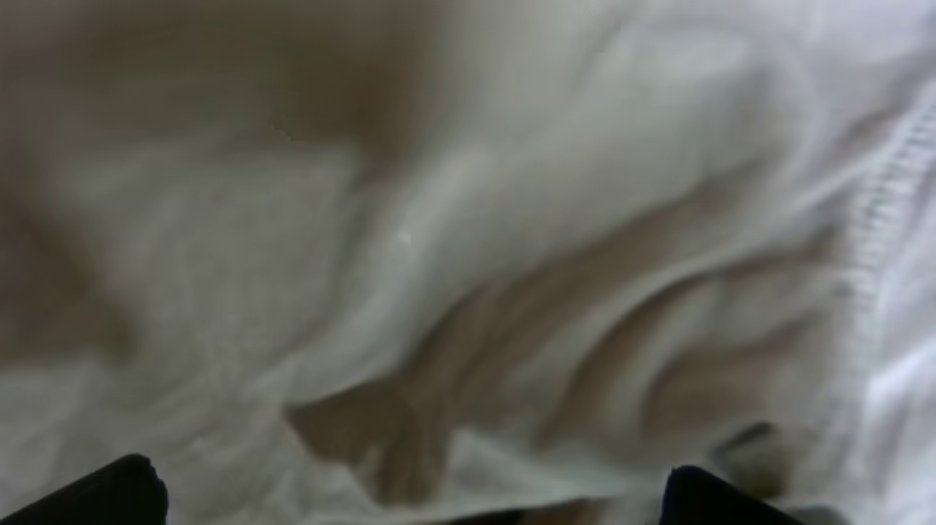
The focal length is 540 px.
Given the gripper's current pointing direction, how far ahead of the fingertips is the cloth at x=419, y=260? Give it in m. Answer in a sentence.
In the pointing direction, the distance still to close between the jaws and the cloth at x=419, y=260 is 0.034 m.
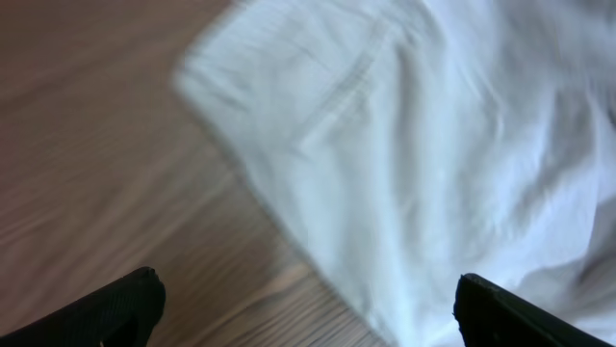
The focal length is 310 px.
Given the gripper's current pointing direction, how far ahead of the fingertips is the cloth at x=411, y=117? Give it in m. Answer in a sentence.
In the pointing direction, the distance still to close between the jaws and the cloth at x=411, y=117 is 0.188 m.
